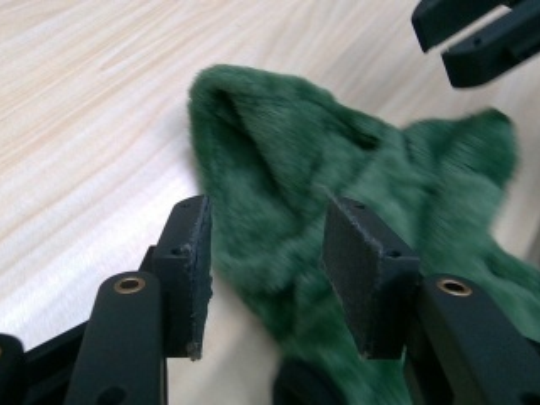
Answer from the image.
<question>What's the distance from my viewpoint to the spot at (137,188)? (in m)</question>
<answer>approximately 0.19 metres</answer>
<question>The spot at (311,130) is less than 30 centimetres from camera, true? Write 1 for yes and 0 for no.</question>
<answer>1</answer>
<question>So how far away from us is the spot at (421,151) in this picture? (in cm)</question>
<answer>approximately 18 centimetres</answer>
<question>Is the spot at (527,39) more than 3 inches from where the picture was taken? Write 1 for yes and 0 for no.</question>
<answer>1</answer>
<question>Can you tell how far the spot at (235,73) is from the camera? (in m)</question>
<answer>approximately 0.18 metres</answer>
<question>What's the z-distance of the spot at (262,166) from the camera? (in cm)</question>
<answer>approximately 19 centimetres</answer>
